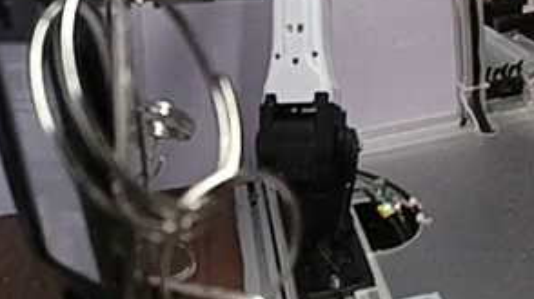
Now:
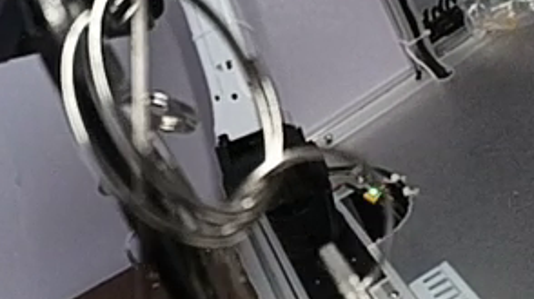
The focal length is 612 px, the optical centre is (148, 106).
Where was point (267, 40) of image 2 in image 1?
[337, 32]
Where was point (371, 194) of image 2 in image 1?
[384, 209]
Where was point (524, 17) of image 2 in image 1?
out of view
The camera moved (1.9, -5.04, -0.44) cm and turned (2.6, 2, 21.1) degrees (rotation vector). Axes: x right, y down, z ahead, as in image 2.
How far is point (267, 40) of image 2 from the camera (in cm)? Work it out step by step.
Match in image 1: (337, 32)
Lens distortion: too large to triangulate
Depth ≈ 73.8 cm
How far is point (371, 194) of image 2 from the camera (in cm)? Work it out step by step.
Match in image 1: (384, 209)
Lens distortion: too large to triangulate
Depth ≈ 60.1 cm
